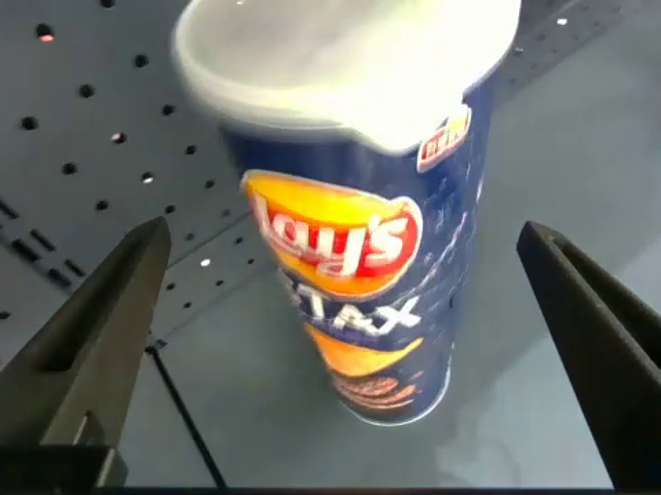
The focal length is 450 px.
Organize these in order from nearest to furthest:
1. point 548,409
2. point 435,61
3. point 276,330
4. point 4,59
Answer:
point 435,61
point 4,59
point 548,409
point 276,330

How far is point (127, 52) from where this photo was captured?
0.182m

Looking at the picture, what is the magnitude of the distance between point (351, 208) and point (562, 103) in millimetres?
341

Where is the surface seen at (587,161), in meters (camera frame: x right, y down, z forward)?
(0.179, -0.060, 0.324)

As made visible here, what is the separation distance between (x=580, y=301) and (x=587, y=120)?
30.3 cm

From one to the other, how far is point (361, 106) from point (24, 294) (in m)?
0.216

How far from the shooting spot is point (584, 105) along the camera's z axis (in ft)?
1.179

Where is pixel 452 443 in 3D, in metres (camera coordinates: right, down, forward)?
(0.061, 0.099, 0.227)

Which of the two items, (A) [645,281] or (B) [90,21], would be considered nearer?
(B) [90,21]

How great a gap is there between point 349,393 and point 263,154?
0.465 feet

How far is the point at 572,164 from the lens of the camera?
12.77 inches

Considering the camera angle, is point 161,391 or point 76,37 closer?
point 76,37

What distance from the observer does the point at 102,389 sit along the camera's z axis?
79 millimetres

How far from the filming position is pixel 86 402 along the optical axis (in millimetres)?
73

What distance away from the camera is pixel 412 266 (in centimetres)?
11.2

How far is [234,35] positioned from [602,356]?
98 mm

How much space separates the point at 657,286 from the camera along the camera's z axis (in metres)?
0.260

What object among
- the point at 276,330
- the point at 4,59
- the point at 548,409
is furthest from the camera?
the point at 276,330

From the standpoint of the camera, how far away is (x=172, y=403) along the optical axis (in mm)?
266

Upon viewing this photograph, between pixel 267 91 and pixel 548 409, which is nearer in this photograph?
pixel 267 91

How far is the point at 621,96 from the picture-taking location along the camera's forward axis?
358 mm

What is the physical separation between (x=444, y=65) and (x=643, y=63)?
0.396 m

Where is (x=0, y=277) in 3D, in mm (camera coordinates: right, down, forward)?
(-155, 14, 204)
